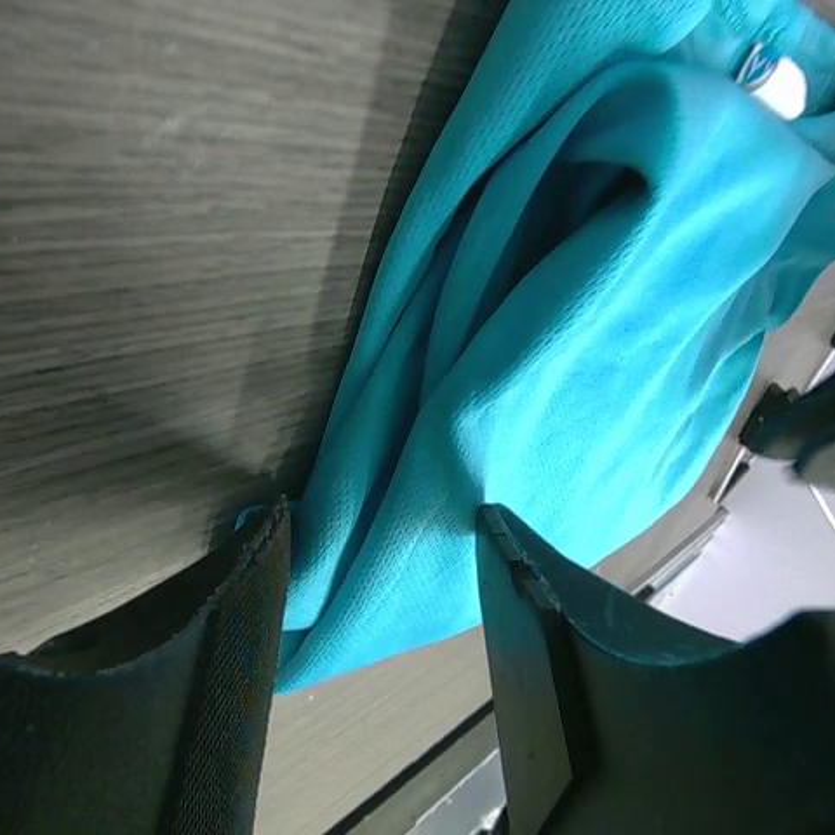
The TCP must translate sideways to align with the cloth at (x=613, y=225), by 45 millimetres right.
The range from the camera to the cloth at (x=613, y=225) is 133 millimetres.
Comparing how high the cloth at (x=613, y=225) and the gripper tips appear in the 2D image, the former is higher.
